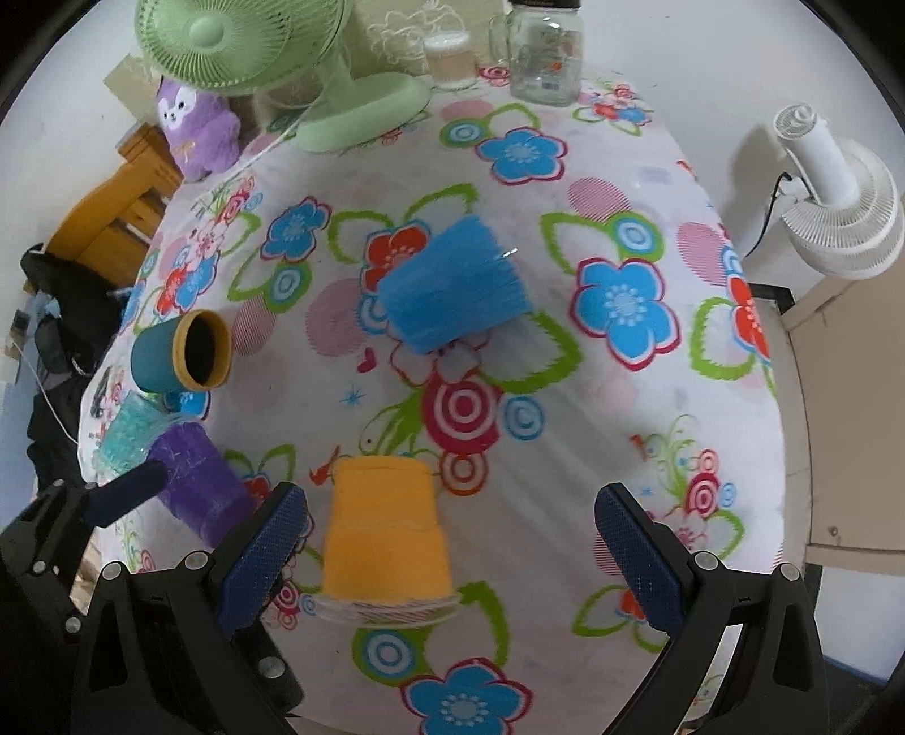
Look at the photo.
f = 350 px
To get the green fan sharp after focusing on the purple cup at (197, 487), would the focus have to move closer in?
no
Would a depth camera at this viewpoint give the blue cup at (452, 288) a lesser depth reading than the green fan?
yes
Once the picture is rotated 180 degrees, which would have the smaller top-origin y pixel value, the blue cup at (452, 288) or the green fan?
the blue cup
Would it be wrong to say the purple cup at (197, 487) is in the right half of the picture?
yes
Is pulling the green fan to the left in the photo a way to move it away from the purple cup at (197, 487)?
no
